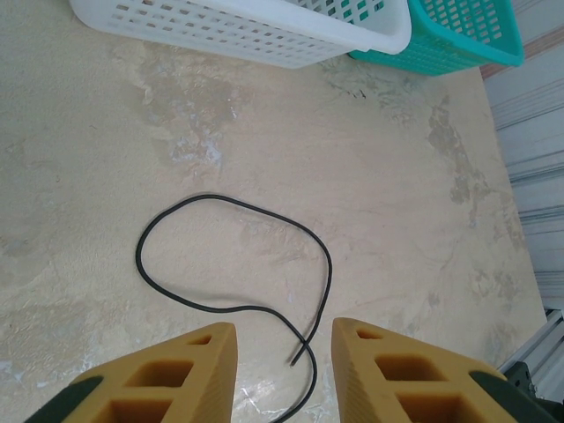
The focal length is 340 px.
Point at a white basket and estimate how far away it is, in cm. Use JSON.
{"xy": [312, 35], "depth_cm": 21.0}
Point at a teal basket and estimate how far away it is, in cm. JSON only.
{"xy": [456, 34], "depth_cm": 32.6}
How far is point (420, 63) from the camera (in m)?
0.418
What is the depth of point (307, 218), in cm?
31.2
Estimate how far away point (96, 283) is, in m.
0.206
